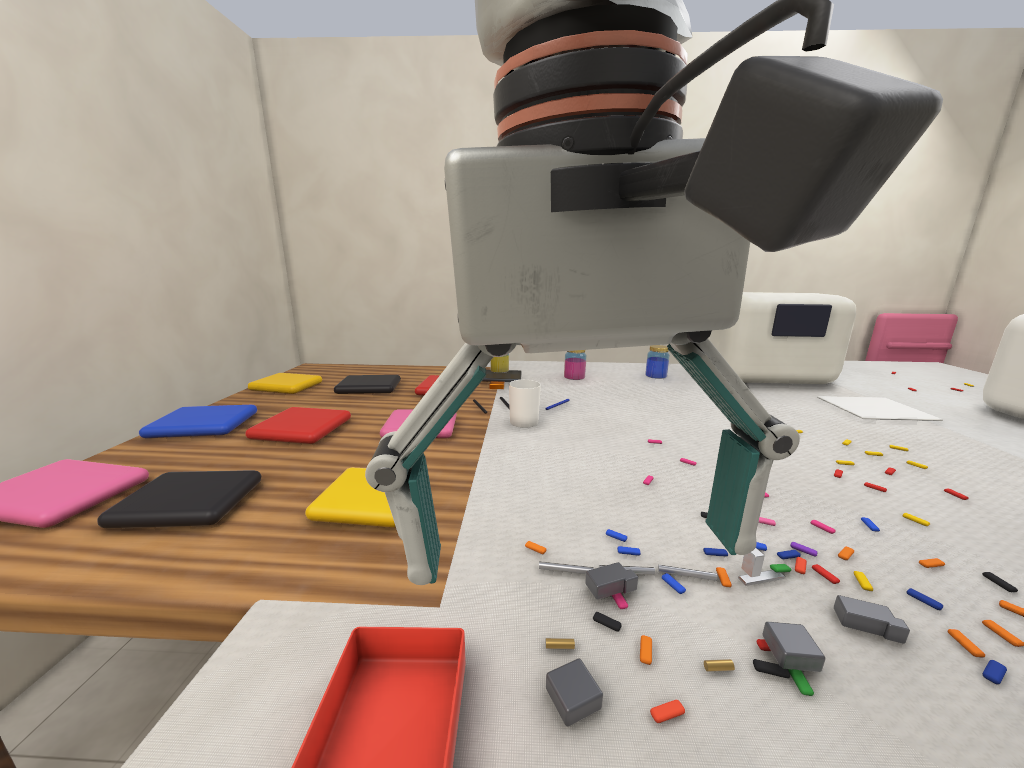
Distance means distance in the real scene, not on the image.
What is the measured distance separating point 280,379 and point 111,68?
120.1cm

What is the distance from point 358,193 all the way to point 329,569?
2.209 m

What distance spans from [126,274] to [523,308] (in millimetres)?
1982

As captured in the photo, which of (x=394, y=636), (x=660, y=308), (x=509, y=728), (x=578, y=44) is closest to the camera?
(x=578, y=44)

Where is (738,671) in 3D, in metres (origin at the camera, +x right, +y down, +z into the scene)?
(0.287, 0.365, 0.506)

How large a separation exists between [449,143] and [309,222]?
0.934 m

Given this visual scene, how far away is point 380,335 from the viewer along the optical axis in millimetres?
2512

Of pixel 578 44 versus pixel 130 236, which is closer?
pixel 578 44

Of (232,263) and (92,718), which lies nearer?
(92,718)

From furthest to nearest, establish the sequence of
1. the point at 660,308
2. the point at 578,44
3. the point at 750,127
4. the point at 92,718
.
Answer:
the point at 92,718 > the point at 660,308 > the point at 578,44 > the point at 750,127

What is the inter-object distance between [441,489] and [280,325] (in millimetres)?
1997

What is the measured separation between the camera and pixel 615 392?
1.607 metres

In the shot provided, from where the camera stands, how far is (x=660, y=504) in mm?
858

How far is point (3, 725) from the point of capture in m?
1.101

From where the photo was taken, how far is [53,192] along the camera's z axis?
123.5 centimetres

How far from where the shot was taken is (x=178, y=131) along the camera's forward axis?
1665 mm

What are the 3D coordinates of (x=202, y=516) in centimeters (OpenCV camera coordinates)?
(-58.8, 25.2, 75.8)

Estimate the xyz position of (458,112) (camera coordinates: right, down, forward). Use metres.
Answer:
(-0.287, -1.457, 2.140)

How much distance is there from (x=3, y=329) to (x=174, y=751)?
1398mm

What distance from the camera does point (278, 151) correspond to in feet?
7.330

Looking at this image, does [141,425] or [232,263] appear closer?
[141,425]

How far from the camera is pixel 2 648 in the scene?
3.729 ft

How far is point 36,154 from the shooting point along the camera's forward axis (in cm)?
119.0
